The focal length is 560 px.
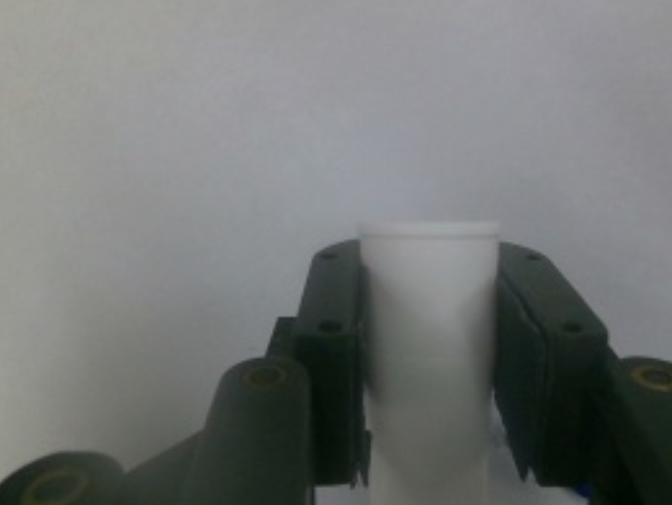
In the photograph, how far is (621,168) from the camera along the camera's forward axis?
0.133 meters

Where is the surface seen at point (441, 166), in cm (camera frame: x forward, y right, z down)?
(13.9, 2.7, -2.2)

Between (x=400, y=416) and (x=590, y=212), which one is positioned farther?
(x=590, y=212)

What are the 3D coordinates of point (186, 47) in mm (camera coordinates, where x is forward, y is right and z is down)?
(153, -40, -55)

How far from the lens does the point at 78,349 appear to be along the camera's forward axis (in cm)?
14.5

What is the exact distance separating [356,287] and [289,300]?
5.8 cm

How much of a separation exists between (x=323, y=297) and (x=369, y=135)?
0.240ft

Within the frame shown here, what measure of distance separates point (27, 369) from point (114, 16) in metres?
0.097

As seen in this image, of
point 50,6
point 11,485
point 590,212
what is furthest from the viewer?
point 50,6

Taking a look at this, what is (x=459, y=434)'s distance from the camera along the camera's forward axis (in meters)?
0.087

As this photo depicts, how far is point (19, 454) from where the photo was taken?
0.471 ft

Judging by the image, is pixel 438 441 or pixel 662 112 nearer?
pixel 438 441

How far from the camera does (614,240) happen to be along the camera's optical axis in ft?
0.431

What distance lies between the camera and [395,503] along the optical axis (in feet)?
0.296

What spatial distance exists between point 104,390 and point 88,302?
2.2 cm

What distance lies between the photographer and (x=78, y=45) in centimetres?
15.8

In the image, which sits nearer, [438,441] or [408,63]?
[438,441]

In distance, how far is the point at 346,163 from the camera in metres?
0.143

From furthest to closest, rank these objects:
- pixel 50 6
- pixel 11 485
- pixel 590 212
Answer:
pixel 50 6 > pixel 590 212 > pixel 11 485

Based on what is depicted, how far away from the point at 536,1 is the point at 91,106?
12.1 cm

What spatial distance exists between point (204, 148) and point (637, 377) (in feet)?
0.383

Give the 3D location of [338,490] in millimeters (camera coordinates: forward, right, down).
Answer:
(131, 1, 56)

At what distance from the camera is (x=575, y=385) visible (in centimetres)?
7.0
